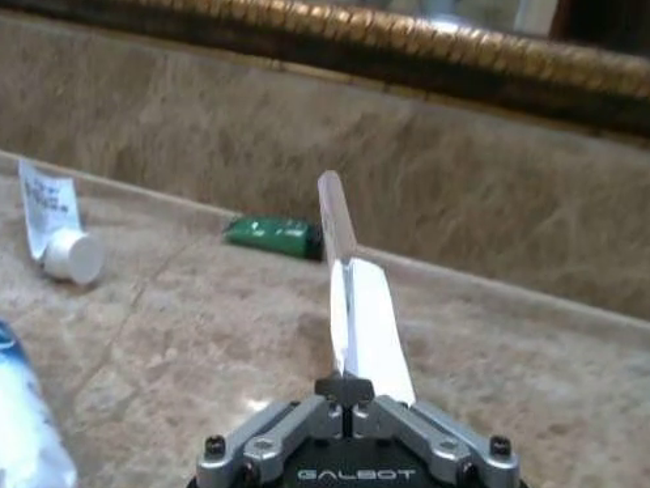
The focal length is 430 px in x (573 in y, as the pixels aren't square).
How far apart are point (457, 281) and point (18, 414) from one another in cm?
36.2

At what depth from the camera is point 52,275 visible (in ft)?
1.080

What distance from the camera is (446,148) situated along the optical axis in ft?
1.329

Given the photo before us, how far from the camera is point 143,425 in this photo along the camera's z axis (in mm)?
240

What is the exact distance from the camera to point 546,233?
0.404 m

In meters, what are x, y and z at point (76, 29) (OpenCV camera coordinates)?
(-0.272, -0.176, 0.461)

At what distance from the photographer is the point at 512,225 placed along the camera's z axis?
0.409 metres

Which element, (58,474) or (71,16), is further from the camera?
(71,16)

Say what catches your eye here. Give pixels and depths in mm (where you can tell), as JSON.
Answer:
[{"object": "dark green stick", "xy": [273, 236], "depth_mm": 421}, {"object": "white tube", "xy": [56, 228]}, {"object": "flat white wrapper", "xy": [366, 315], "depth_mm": 266}]

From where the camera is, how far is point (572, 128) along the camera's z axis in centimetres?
37.6

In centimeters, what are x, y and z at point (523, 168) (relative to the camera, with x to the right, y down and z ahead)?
(18.3, -5.2, 39.3)

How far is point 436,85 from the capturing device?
390mm

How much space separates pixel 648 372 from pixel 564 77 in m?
0.195

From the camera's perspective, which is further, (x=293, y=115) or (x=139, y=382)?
(x=293, y=115)

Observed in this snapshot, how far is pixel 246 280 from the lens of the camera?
376 millimetres

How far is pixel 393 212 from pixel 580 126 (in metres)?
0.174

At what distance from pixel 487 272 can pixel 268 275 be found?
0.713ft

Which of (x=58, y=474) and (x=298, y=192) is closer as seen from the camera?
(x=58, y=474)
